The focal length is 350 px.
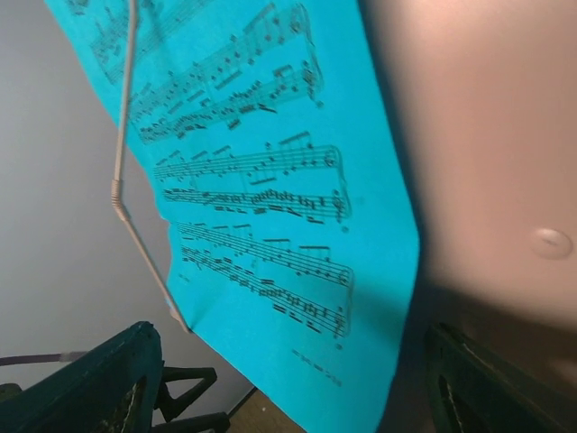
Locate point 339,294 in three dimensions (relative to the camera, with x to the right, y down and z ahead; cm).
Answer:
(1.8, 2.6, 11.9)

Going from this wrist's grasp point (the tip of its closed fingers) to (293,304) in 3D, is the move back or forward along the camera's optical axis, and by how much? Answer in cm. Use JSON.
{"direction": "forward", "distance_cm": 4.5}

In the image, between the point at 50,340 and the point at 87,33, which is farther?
the point at 50,340

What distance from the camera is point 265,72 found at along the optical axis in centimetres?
11.9

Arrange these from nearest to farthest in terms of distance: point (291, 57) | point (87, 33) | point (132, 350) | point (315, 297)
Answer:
point (132, 350), point (291, 57), point (315, 297), point (87, 33)

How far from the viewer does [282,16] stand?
104 millimetres

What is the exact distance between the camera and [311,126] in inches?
4.48

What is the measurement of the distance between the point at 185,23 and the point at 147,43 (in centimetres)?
3.7

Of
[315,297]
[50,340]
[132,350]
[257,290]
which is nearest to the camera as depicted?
[132,350]

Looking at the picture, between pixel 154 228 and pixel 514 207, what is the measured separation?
2.140 ft

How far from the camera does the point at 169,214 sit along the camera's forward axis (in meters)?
0.243

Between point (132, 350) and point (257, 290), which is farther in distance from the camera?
point (257, 290)

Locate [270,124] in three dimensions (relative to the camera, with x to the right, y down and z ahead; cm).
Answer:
(-0.6, -3.3, 12.9)

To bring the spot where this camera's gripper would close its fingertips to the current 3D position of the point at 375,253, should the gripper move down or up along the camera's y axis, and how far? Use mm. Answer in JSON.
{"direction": "up", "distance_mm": 23}

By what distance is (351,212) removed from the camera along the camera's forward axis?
11.2cm

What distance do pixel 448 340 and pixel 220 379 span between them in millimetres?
796

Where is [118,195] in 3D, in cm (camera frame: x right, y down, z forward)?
(-7.9, -1.0, 16.5)

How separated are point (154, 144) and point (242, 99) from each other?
0.100m

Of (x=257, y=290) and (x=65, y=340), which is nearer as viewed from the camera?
(x=257, y=290)

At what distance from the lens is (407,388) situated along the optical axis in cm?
12.0

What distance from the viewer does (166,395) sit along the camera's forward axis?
0.394 m

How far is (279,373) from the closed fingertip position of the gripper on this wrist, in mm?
54

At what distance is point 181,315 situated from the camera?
0.211 m

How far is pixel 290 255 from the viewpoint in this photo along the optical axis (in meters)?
0.140

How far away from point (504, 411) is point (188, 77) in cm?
15.5

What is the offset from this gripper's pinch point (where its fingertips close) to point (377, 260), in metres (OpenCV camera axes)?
(0.026, -0.021, 0.012)

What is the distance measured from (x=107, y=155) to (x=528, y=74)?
645 millimetres
